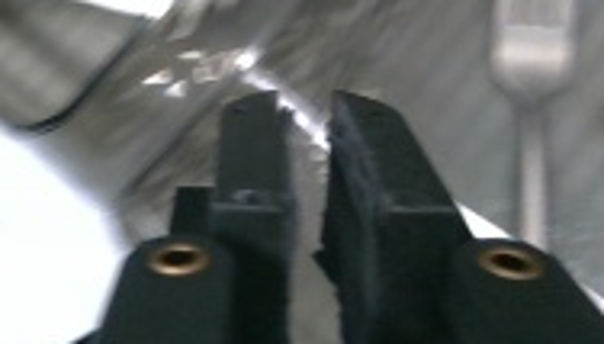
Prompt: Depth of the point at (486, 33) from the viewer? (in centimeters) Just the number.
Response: 24.2

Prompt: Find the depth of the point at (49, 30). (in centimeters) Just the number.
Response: 25.2

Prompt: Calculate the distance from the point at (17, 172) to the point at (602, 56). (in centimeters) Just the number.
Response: 20.1

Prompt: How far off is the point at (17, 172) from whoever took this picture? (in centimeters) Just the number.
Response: 23.4

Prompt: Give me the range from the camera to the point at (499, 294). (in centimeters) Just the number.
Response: 6.9

